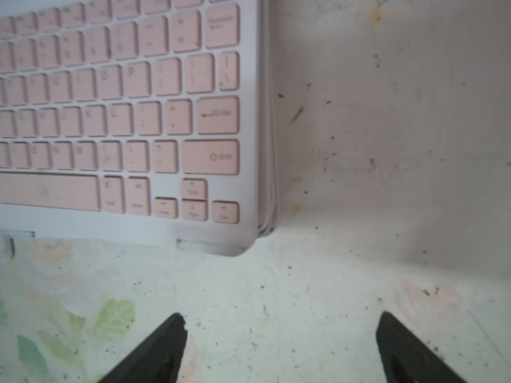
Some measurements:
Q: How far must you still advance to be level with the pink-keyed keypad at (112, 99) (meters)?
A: 0.061 meters
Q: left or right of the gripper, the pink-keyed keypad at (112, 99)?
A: Left
